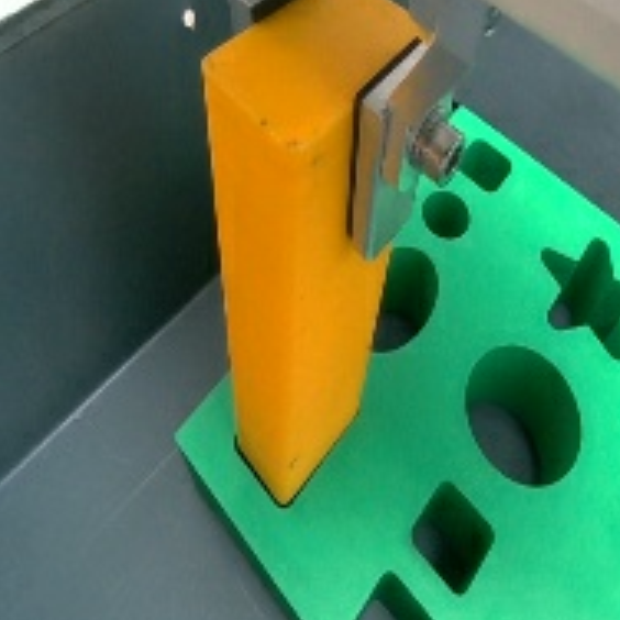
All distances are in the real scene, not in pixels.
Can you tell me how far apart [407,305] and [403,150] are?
0.678 feet

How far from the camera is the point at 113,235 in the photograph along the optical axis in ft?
0.89

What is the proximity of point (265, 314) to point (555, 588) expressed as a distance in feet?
0.50

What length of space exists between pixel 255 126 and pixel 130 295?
8.05 inches

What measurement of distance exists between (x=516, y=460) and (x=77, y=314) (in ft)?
0.80

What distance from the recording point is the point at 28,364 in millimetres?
264

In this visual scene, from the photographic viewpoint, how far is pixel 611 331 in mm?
269

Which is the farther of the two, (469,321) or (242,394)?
(469,321)

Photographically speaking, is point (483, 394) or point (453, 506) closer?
point (453, 506)

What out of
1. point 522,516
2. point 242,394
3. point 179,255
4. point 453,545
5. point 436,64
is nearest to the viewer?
point 436,64

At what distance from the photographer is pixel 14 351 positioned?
25.7 cm

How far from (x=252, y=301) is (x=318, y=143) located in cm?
5.4

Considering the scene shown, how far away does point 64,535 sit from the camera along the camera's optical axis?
26.5cm

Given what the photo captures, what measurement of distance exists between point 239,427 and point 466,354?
0.371 ft

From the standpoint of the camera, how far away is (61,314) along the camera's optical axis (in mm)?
267

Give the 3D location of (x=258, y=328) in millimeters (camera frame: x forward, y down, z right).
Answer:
(156, 4, -15)

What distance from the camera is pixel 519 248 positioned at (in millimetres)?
278

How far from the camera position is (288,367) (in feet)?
0.52

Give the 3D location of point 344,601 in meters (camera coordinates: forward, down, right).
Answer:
(0.209, 0.087, 0.014)

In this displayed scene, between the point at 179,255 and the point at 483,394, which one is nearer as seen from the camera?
the point at 483,394

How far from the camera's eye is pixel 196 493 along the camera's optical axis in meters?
0.28

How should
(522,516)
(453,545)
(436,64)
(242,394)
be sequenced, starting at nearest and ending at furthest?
(436,64) → (242,394) → (522,516) → (453,545)

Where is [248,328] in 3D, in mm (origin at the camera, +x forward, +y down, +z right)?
(162, 4, -19)
